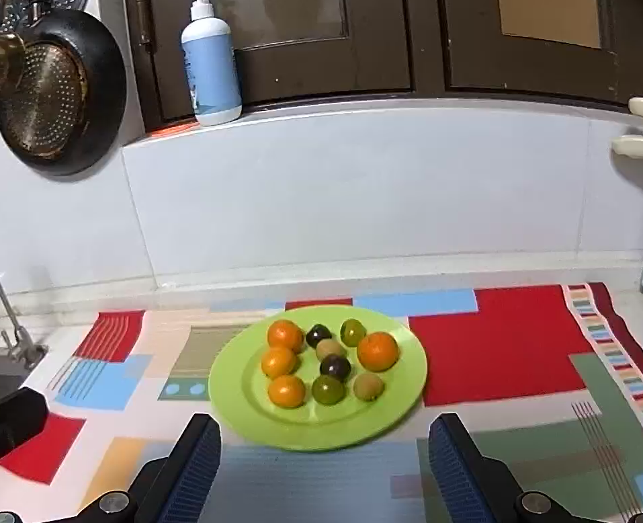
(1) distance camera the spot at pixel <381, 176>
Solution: 47.6 cm
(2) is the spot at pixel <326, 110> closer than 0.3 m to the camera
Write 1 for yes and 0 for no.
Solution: 0
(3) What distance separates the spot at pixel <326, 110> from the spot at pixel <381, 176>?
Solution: 10.0 cm
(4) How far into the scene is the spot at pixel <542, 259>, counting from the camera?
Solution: 49.7 cm
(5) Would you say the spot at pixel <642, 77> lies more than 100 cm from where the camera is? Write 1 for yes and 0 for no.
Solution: 0
